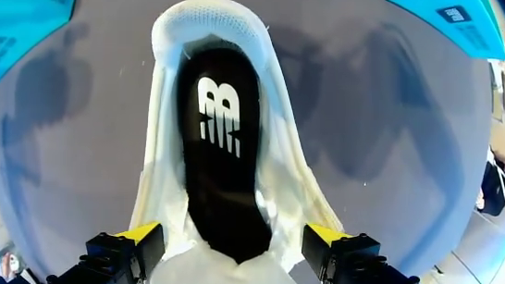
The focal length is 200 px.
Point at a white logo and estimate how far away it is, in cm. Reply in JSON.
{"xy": [217, 101], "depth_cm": 13.3}
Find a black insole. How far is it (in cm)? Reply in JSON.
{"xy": [217, 80], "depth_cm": 12.8}
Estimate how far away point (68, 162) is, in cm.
18.9
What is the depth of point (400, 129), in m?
0.18
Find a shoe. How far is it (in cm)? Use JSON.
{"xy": [227, 184], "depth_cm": 15.0}
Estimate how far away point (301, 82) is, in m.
0.17
